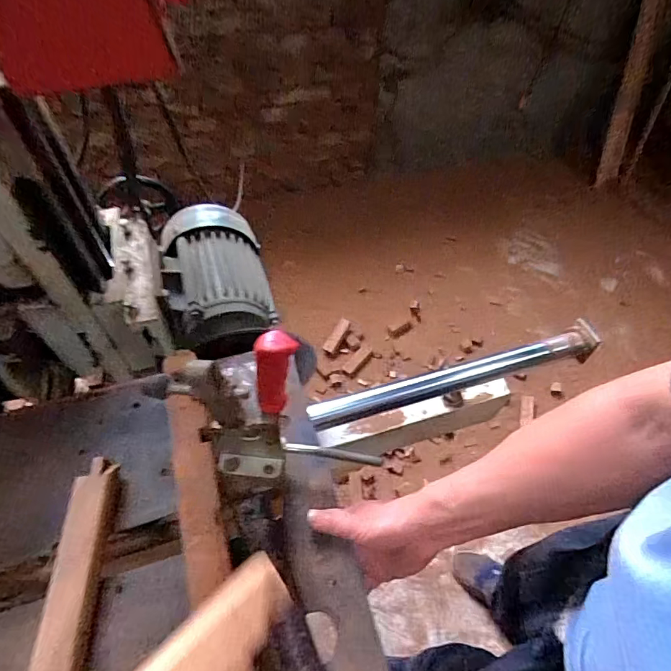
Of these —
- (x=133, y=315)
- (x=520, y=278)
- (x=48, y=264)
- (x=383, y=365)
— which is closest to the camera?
(x=48, y=264)

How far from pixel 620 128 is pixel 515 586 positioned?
6.442 feet

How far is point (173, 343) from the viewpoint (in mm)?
661

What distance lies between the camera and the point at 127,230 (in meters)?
0.725

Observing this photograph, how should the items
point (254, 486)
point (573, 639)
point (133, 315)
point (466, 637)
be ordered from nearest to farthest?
1. point (573, 639)
2. point (254, 486)
3. point (133, 315)
4. point (466, 637)

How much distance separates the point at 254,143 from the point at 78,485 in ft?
5.730

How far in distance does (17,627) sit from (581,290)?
1.970 m

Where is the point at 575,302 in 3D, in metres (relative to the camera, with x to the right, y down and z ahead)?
(0.971, -0.135, 1.782)

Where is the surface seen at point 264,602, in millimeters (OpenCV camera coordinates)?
(-49, 183, 301)

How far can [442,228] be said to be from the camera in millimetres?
1913

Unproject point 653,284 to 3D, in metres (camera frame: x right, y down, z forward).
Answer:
(1.321, -0.213, 1.825)

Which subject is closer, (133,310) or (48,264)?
(48,264)

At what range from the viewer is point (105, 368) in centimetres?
74.7

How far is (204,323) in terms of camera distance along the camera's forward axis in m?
0.672

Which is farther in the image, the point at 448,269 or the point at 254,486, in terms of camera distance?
the point at 448,269

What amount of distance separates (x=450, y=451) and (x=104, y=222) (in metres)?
1.126

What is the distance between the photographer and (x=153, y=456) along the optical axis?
19.29 inches

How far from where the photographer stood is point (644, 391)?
33.7cm

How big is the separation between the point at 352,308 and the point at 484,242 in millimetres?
687

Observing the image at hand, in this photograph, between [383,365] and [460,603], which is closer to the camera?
[460,603]

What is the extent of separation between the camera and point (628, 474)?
348mm

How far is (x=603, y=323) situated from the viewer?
170.8 centimetres

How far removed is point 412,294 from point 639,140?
51.14 inches
